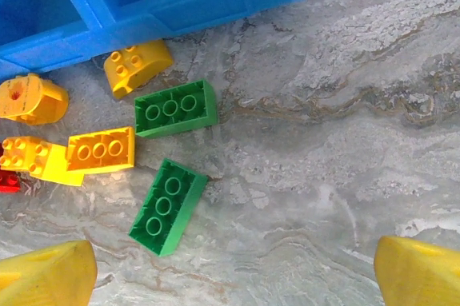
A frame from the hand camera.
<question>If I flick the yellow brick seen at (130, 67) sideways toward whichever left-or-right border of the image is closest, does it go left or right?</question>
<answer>left</answer>
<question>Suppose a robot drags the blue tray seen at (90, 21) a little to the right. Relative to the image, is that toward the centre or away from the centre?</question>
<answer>toward the centre</answer>
